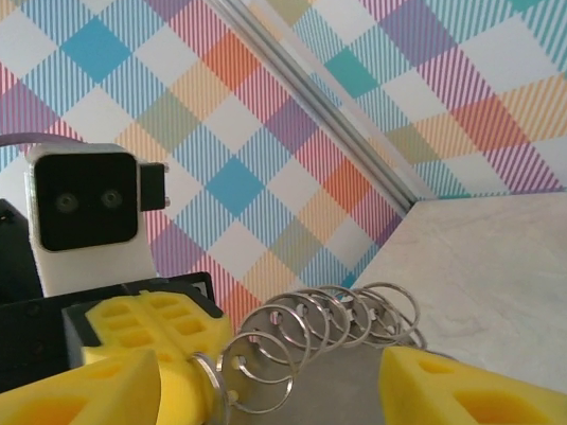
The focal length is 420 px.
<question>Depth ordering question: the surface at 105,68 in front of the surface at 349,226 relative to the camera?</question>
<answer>yes</answer>
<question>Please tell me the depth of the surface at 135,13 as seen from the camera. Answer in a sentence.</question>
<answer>The camera is 75.0cm from the surface at 135,13.</answer>
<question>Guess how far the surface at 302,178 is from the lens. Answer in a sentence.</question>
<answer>It's roughly 86.4cm from the lens.</answer>
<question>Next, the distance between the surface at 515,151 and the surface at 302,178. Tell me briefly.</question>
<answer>Roughly 38.3cm.</answer>
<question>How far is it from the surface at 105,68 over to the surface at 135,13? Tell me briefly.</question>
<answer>Around 12.0cm, point to point.</answer>
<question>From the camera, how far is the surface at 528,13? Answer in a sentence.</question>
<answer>It's about 46.9cm away.</answer>
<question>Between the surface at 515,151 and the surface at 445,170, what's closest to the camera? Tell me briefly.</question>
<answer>The surface at 515,151, I think.</answer>
